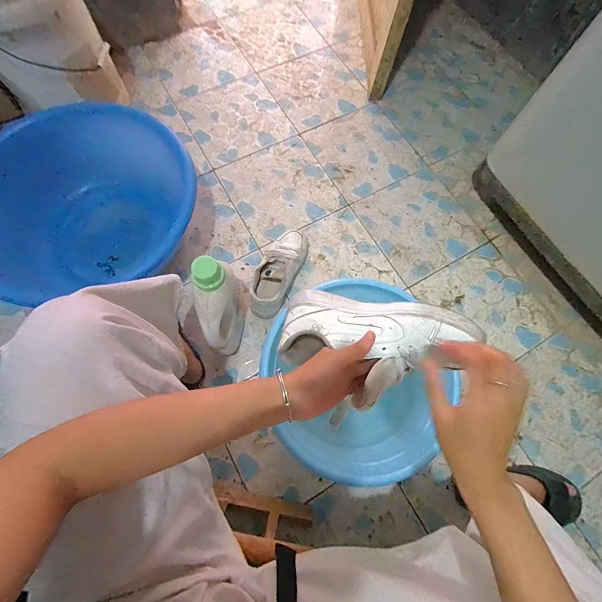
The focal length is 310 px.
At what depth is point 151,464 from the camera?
0.283m

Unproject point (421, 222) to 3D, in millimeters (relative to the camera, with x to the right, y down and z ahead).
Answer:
(355, -233, 909)

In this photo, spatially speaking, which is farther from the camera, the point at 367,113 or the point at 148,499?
the point at 367,113

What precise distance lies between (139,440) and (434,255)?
84.2 cm

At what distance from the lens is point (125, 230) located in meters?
1.044

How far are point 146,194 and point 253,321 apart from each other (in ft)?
2.027

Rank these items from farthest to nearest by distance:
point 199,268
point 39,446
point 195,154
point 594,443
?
point 195,154 → point 594,443 → point 199,268 → point 39,446

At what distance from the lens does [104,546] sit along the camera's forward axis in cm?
31.9

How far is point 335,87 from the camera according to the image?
1.064 metres

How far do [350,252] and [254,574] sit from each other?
0.710 metres

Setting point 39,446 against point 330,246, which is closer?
point 39,446

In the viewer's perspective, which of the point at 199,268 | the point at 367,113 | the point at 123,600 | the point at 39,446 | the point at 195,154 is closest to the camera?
the point at 39,446

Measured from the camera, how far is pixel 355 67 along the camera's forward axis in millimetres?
1097

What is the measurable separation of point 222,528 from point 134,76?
4.215 feet

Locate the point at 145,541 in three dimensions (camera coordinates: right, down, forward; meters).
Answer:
(-0.170, 0.262, 0.336)

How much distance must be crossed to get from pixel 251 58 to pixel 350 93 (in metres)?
0.373

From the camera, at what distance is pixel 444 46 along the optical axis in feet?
3.717

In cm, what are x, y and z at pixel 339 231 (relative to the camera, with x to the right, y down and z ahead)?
(11.3, -20.1, 89.3)

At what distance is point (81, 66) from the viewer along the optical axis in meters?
0.790

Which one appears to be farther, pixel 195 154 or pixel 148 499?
pixel 195 154

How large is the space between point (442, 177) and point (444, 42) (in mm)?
596

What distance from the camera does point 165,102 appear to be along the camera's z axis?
100.2cm

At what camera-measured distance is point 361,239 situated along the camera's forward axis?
0.886 m
